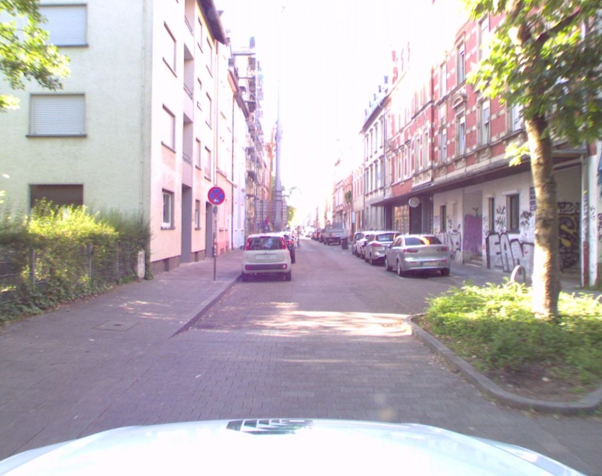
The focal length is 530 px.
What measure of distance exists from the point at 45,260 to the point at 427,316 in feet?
22.1

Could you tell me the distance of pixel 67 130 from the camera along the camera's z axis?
51.4 feet

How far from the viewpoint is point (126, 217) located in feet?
51.1

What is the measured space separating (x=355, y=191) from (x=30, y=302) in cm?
6011

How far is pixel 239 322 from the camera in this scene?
9.21 m

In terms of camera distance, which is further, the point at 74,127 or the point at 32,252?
the point at 74,127

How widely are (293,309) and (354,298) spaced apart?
2157mm

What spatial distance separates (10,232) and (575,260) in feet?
52.6

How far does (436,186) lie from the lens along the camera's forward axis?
24533mm

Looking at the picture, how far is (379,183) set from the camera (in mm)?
47273

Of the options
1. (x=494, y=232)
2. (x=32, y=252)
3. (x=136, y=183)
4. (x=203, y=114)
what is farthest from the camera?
(x=203, y=114)

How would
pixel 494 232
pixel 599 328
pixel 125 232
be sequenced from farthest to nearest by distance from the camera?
1. pixel 494 232
2. pixel 125 232
3. pixel 599 328

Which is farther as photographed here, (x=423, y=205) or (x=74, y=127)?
(x=423, y=205)

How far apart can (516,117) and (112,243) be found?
30.2 feet

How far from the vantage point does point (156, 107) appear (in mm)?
16059

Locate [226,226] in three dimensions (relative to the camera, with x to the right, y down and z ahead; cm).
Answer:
(-514, -75, 3496)

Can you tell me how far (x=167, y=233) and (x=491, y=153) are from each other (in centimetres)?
1274

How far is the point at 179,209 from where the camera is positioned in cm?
1965

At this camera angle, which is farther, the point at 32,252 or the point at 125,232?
the point at 125,232

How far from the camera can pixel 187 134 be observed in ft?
73.8

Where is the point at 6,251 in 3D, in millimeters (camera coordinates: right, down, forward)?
(-4708, 209, 8058)

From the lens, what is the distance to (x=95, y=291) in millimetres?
11244

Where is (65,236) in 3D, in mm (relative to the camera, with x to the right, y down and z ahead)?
(-4593, -32, 9882)
